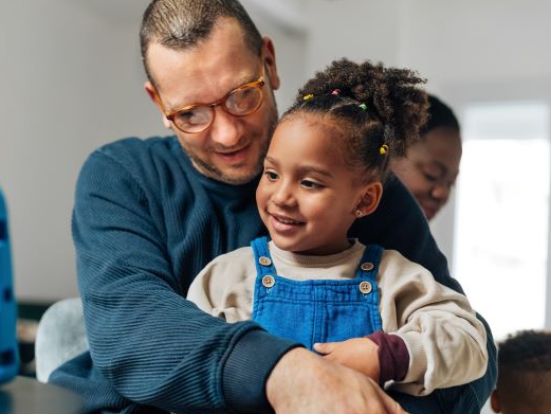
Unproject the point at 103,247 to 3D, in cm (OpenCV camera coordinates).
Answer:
(-25, 6, 108)

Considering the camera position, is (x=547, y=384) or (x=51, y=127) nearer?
(x=547, y=384)

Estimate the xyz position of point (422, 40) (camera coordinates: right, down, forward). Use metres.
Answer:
(0.96, -1.09, 4.84)

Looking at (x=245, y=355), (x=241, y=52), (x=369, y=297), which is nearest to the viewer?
(x=245, y=355)

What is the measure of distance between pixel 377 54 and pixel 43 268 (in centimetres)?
246

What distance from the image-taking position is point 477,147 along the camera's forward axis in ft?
15.1

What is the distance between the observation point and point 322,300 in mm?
1050

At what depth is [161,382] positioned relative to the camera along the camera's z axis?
89 cm

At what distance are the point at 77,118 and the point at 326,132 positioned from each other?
3.73 m

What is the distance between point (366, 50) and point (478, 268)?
1.57 metres

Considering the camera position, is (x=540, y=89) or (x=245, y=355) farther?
(x=540, y=89)

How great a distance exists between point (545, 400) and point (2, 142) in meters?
3.16

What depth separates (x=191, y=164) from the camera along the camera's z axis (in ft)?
4.27

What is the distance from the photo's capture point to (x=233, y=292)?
1087 mm

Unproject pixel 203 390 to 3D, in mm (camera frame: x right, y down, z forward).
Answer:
(-85, 216, 869)

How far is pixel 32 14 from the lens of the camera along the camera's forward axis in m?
4.12

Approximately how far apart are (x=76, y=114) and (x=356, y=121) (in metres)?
3.71

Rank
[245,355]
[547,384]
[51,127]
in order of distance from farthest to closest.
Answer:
1. [51,127]
2. [547,384]
3. [245,355]

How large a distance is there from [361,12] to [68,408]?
4.53 meters

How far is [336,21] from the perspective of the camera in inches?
193

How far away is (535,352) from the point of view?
67.9 inches

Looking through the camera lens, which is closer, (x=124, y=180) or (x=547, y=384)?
(x=124, y=180)

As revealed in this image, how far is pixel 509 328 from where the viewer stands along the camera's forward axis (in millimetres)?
4115
